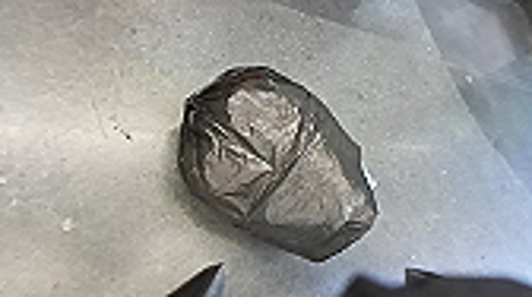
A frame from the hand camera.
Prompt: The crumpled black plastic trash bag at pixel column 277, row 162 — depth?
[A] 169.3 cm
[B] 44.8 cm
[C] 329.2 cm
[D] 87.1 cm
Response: B

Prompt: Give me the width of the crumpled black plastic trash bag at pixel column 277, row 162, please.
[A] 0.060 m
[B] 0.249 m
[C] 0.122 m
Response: B

